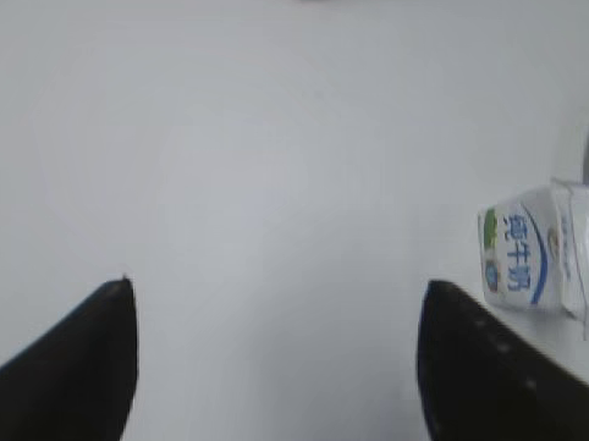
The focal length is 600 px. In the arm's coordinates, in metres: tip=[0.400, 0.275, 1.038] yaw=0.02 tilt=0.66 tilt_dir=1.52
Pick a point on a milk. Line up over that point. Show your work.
Milk: pixel (552, 259)
Where the gripper would land: (245, 345)
Gap right in the image ~ 0.132 m
Gap up in the image ~ 0.037 m
Image right, in the arm's axes = (cos(yaw), sin(yaw)) = (cos(0.02), sin(0.02)) = (1.000, 0.020)
Image up, in the arm's axes = (-sin(yaw), cos(yaw)) = (-0.020, 1.000)
Move = gap right * image right + gap up * image up = 0.132 * (1.000, 0.020) + 0.037 * (-0.020, 1.000) = (0.131, 0.040) m
Target = tip + move = (0.400, 0.275) + (0.131, 0.040) = (0.531, 0.315) m
Distance to move = sqrt(0.131**2 + 0.040**2) = 0.137 m
Lined up already (within 0.02 m)? 0.137 >= 0.02, so no
